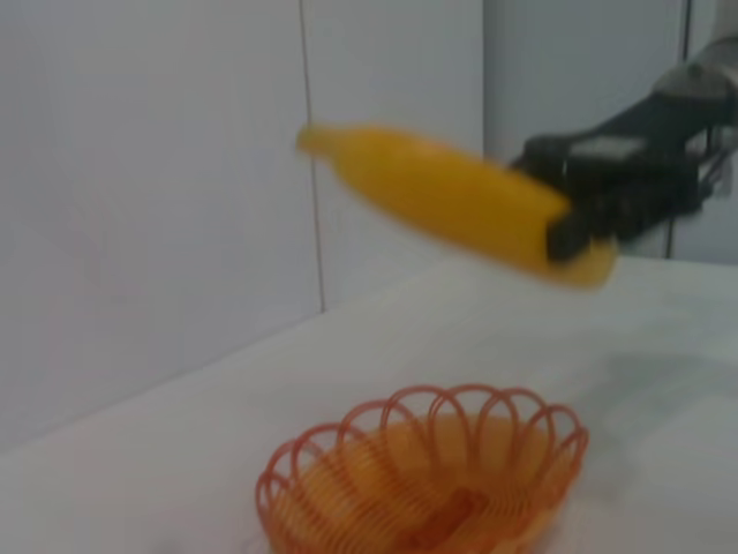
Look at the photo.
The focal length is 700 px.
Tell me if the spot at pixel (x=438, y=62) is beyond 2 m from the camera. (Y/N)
N.
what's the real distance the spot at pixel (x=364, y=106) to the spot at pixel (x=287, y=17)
0.138 m.
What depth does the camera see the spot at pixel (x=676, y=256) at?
0.869 m.
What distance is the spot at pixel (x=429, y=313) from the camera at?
0.704 m.
